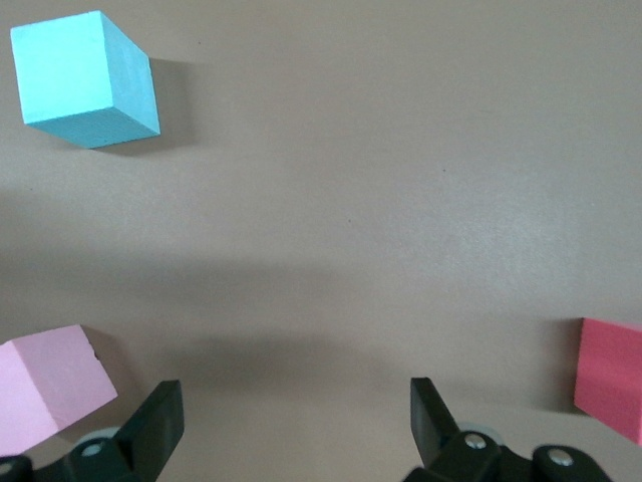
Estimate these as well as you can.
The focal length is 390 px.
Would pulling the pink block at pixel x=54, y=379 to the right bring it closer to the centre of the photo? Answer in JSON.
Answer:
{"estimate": "yes"}
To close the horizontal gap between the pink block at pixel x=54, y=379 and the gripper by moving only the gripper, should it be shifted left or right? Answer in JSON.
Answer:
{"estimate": "left"}
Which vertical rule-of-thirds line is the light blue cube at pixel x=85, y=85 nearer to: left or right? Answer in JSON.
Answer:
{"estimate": "left"}
